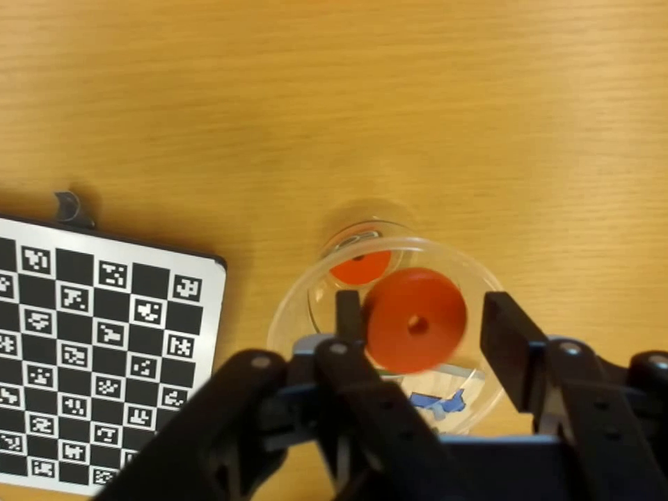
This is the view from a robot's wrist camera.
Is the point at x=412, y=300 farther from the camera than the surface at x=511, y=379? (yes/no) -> Yes.
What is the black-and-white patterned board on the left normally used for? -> Calibrating cameras
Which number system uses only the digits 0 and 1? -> Binary
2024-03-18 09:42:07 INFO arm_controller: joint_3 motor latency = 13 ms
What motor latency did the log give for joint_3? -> 13 ms
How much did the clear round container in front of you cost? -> I can't tell its price from a photo.
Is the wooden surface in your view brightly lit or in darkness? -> Brightly lit
